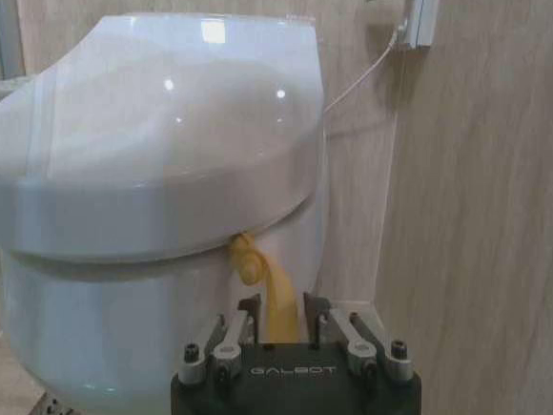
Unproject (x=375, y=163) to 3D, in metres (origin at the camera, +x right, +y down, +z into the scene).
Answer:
(0.263, -0.087, 0.829)

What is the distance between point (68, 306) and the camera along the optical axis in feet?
0.756

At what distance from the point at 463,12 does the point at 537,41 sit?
0.659 feet

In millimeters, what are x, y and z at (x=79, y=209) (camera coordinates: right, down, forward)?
(-135, 1, 208)

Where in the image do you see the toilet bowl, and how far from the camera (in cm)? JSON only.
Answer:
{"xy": [108, 315], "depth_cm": 23.0}

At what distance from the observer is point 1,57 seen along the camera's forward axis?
0.792 m

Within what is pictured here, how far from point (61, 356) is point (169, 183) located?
0.455ft

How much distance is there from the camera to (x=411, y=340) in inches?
26.75

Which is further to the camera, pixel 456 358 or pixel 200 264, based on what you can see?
pixel 456 358

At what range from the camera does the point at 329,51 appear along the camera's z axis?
0.830m

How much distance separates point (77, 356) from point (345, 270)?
2.408 feet

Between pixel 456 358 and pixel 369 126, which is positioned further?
pixel 369 126

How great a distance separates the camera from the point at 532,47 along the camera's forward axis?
1.399 feet

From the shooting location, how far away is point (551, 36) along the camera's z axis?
399 millimetres

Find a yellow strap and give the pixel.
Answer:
(268, 285)

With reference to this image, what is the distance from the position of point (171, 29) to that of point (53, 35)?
1.725 ft

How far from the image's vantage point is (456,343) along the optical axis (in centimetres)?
53.5

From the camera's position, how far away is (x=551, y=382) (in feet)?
1.189

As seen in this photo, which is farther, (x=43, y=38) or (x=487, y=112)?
(x=43, y=38)
